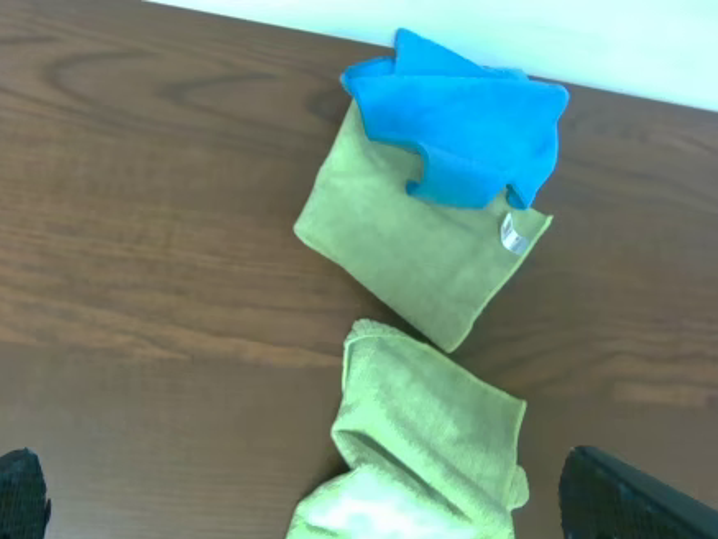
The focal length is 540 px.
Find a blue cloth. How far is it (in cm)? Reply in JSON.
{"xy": [454, 109], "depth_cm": 48.8}
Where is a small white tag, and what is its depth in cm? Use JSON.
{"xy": [516, 244], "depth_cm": 48.8}
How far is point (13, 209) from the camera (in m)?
0.42
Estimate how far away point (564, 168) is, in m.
0.54
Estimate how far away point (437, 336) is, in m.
0.43
